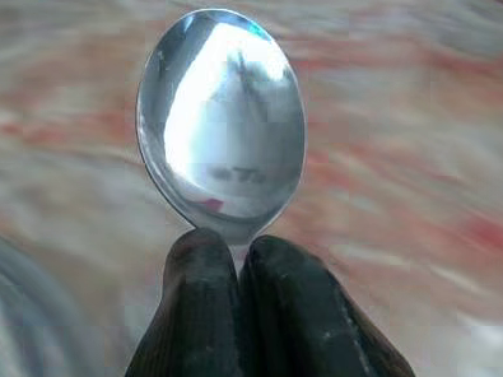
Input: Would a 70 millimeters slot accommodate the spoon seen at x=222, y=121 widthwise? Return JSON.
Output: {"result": true}
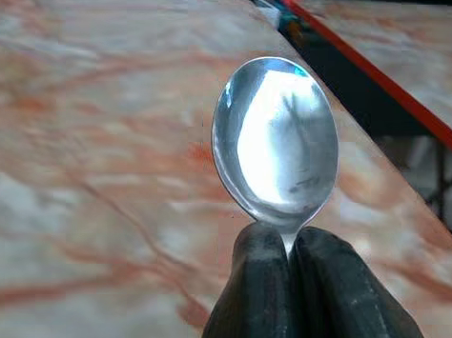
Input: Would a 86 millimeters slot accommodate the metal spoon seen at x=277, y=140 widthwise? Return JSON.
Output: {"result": true}
